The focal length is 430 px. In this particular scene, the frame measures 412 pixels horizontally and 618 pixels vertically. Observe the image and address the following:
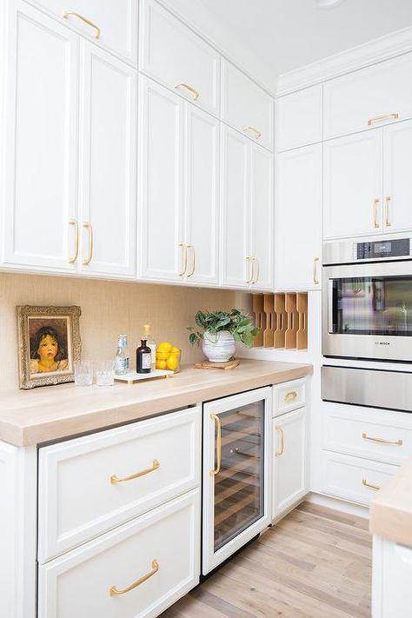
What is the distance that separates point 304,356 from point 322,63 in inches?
69.9

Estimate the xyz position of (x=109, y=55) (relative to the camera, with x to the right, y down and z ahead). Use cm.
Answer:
(-38, -101, 170)

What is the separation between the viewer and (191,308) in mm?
2699

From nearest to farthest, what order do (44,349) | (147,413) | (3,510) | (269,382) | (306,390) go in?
(3,510), (147,413), (44,349), (269,382), (306,390)

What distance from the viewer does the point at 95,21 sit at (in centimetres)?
165

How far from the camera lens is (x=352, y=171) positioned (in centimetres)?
249

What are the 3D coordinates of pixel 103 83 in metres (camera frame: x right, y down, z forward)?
(-0.40, -0.89, 1.69)

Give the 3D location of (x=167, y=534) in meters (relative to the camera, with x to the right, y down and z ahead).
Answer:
(-0.14, 0.85, 1.60)

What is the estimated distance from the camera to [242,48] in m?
2.41

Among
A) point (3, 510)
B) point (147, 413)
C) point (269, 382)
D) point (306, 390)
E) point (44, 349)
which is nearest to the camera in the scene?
point (3, 510)

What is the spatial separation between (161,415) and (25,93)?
1213 mm

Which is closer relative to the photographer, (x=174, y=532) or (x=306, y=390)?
(x=174, y=532)

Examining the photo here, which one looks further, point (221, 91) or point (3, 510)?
point (221, 91)

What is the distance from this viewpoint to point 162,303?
246 centimetres

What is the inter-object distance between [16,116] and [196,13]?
1.21 metres

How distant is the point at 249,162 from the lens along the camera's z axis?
2.53 metres

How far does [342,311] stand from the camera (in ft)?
8.17

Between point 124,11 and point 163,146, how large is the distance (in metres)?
0.54

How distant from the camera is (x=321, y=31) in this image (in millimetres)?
2273

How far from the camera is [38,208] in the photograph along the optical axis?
1.47 metres

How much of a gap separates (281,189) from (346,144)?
468 millimetres

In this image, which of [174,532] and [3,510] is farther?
[174,532]

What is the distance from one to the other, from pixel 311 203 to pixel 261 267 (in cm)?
50
